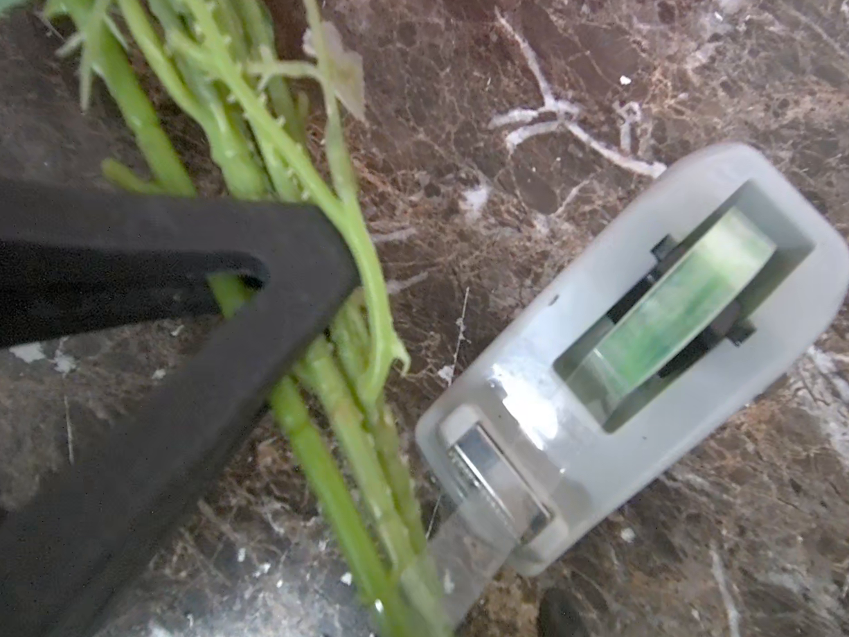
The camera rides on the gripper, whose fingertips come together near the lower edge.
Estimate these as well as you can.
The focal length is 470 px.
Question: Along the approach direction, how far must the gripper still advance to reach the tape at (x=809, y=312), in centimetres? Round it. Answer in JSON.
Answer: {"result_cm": 4}

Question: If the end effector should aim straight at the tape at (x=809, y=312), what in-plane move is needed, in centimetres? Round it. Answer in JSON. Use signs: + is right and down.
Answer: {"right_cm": 8, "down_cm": -5}

